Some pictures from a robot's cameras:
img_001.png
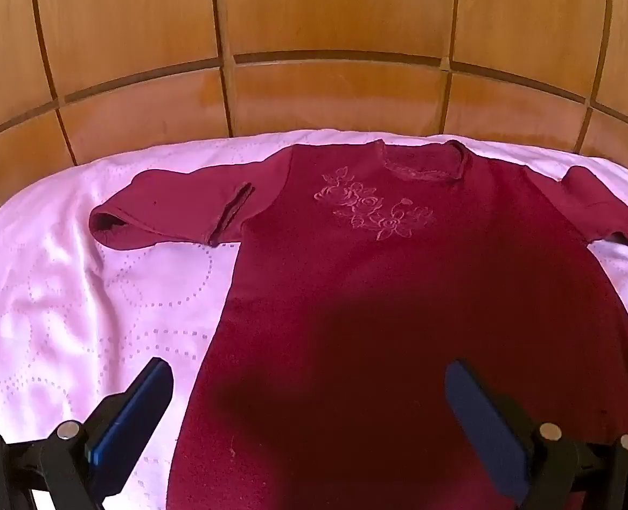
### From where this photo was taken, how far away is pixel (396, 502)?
6.2 inches

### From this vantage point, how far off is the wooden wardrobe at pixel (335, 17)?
16.5 inches

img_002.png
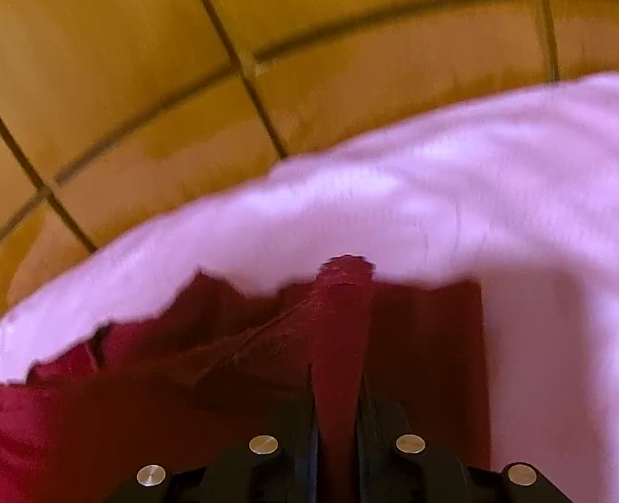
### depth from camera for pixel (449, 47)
14.2 inches

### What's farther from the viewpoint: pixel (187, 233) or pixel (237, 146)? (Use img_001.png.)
pixel (237, 146)

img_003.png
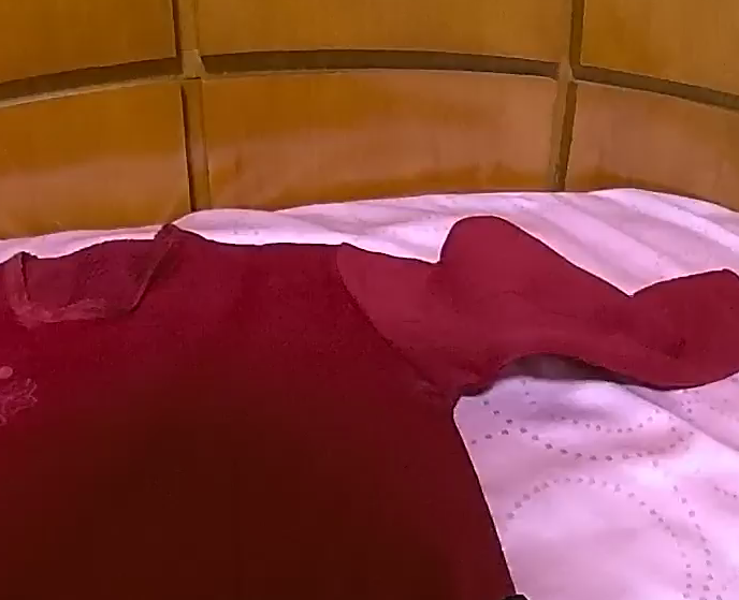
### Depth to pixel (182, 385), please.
13.4 inches

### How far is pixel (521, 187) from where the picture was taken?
26.0 inches

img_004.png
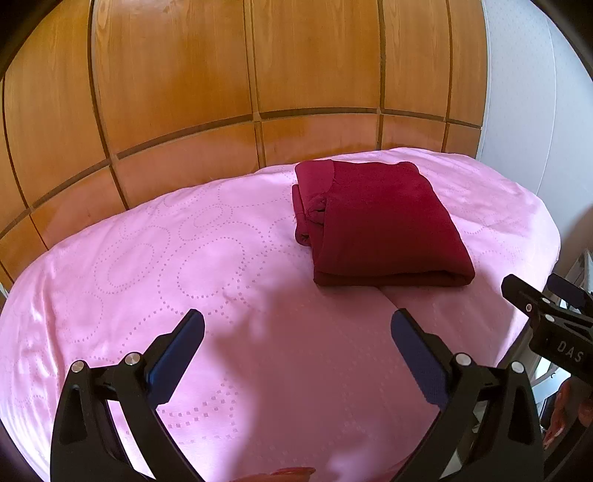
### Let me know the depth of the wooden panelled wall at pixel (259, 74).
15.5 inches

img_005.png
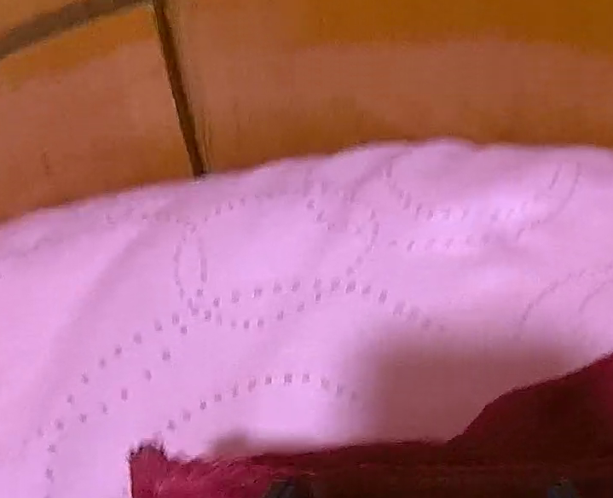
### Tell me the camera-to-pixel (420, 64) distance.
12.9 inches

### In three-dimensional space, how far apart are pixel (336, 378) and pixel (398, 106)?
8.9 inches

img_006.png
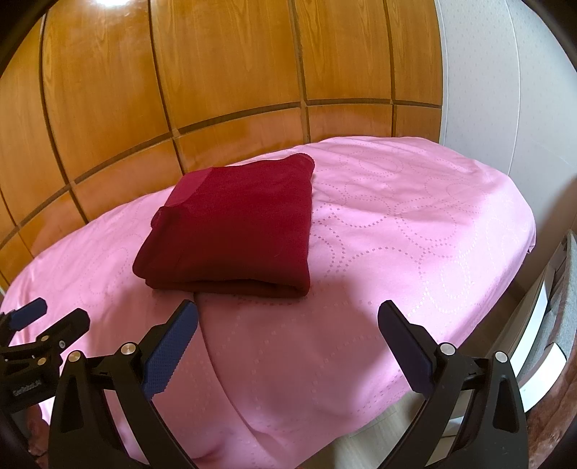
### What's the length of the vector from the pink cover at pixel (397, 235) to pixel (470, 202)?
9.0 inches

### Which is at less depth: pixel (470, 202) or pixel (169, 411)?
pixel (169, 411)

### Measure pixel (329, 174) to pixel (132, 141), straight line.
21.2 inches

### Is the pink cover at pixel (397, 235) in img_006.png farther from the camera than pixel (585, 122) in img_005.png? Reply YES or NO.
NO

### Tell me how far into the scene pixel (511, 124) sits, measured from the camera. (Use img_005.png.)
13.6 inches

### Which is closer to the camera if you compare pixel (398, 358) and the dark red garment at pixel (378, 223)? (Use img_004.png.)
pixel (398, 358)

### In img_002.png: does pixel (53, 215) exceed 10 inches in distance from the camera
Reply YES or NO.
YES

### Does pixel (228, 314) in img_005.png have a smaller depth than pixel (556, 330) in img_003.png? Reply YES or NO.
YES

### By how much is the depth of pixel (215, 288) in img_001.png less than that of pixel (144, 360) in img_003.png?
2.3 inches

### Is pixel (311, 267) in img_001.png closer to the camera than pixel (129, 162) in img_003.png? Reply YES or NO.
YES

